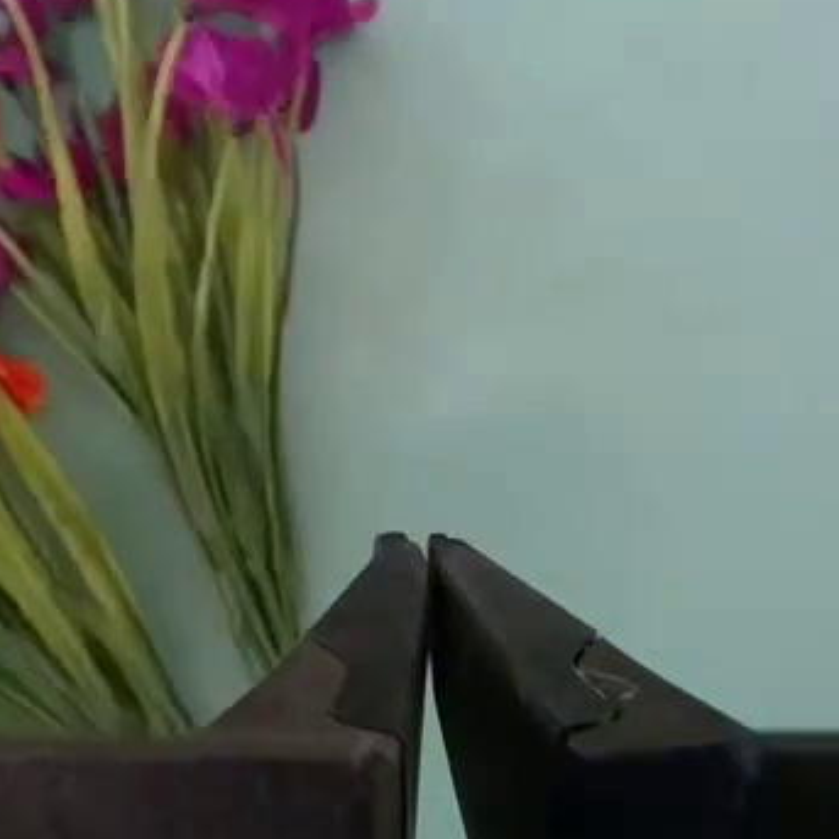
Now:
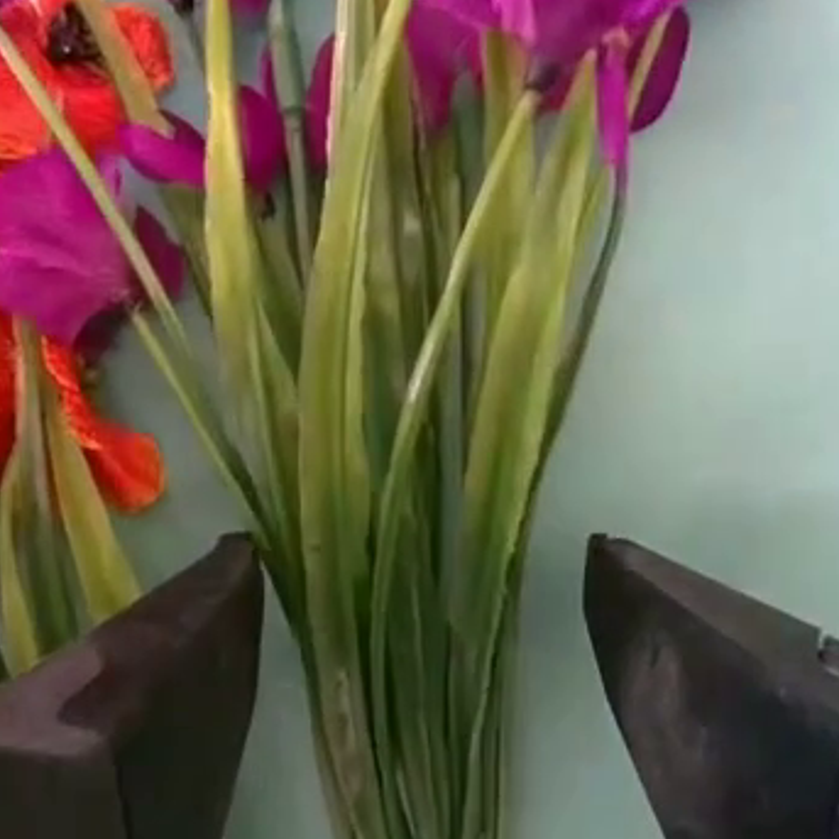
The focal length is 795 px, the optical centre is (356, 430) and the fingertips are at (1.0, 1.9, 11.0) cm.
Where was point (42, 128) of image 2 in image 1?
out of view
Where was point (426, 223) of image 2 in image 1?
[188, 205]
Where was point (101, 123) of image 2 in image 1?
out of view
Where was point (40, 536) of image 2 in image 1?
out of view
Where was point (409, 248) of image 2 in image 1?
[181, 220]
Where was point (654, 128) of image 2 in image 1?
[312, 130]
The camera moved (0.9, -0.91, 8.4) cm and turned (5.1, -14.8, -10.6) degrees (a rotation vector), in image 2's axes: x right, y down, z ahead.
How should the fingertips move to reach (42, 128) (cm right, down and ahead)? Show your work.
In image 1: out of view, so can't triangulate
Estimated depth ≈ 11.2 cm
Right of the camera = (x − centre x) × depth / focal length = (42 − 356) × 11.2 / 795 = -4.4 cm
Down from the camera = (y − centre y) × depth / focal length = (128 − 430) × 11.2 / 795 = -4.3 cm
From the fingertips = (right, down, depth) − fingertips = (-4.4, -4.3, 11.2) − (1.0, 1.9, 11.0) = (-5.4, -6.2, 0.2) cm
Between the fingers? no
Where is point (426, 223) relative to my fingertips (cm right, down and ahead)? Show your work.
In image 1: (188, 205)
Lens distortion: small
With the camera's turn undone = (188, 205) rotated by (-5.1, 14.8, 10.6) degrees = (432, 275)
Disparity in y = 275 − 223 = 52 px
Pixels from centre = 275 − 430 = -155 px
Depth = (focal length × move down − pixels from centre × move ahead) / disparity = (795 × (-0.91) − (-155) × 8.4) / 52 = (-723.45 − (-1302)) / 52 = 578.55 / 52 = 11.1 cm
Right of the camera = (x − centre x) × depth / focal length = (426 − 356) × 11.1 / 795 = 1.0 cm
Down from the camera = (y − centre y) × depth / focal length = (223 − 430) × 11.1 / 795 = -2.9 cm
From the fingertips = (right, down, depth) − fingertips = (1.0, -2.9, 11.1) − (1.0, 1.9, 11.0) = (0.0, -4.8, 0.1) cm
Between the fingers? no
